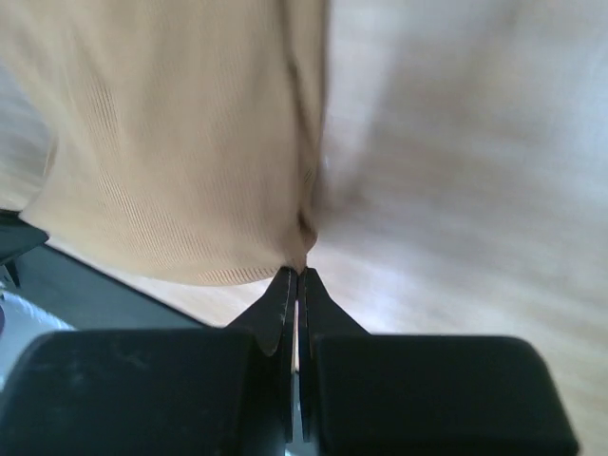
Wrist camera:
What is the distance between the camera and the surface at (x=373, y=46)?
11.7 cm or so.
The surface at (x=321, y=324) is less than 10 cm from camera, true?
Yes.
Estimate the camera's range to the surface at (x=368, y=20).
Roughly 11.4 cm from the viewpoint.
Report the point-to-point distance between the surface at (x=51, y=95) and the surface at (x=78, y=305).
Roughly 23.0 cm.
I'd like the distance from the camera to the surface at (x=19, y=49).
About 18.0 cm.
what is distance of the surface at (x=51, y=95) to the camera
17.8 cm or so.
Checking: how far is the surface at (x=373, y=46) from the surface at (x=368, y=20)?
0.8 cm
